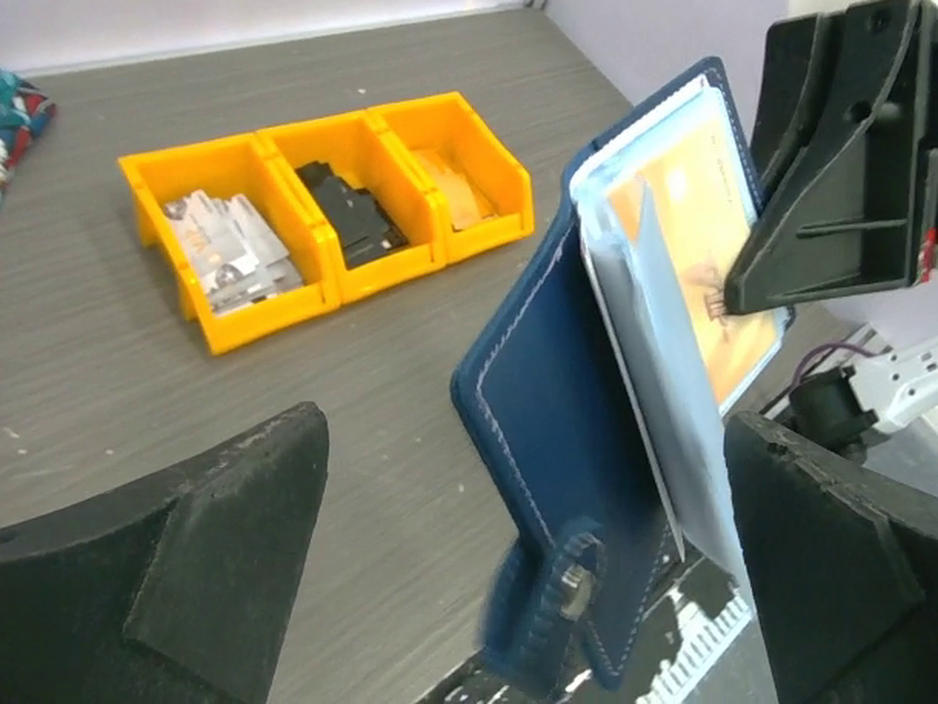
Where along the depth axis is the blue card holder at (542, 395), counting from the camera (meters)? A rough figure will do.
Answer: 0.15 m
